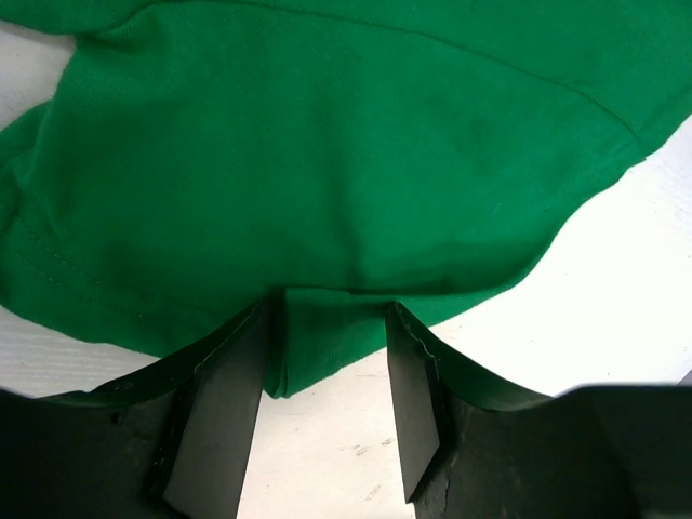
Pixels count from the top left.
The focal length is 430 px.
From the camera, how far is the spot at pixel (647, 81)?
0.160 m

What depth would a depth sensor at the camera report for the green t-shirt @ (324, 162)? (Use none if it's out of view.)
0.130 m

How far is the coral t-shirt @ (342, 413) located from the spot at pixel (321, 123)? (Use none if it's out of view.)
none

What's the distance from my viewpoint to the spot at pixel (256, 182)?
0.124 m

